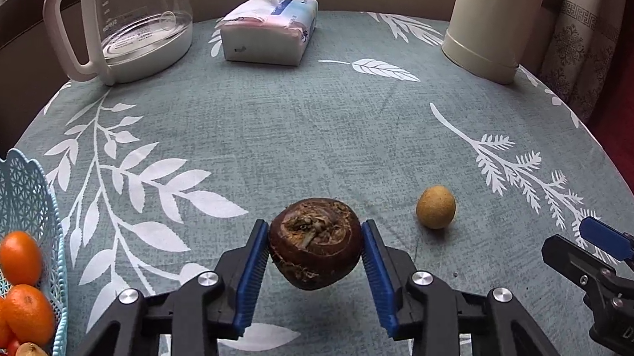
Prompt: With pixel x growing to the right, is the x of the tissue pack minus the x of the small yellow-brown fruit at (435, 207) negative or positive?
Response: Negative.

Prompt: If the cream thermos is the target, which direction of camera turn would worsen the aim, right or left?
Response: Left.

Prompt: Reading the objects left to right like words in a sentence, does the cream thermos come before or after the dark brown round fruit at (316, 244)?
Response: After.

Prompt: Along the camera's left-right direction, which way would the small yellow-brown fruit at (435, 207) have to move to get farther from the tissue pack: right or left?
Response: Right.

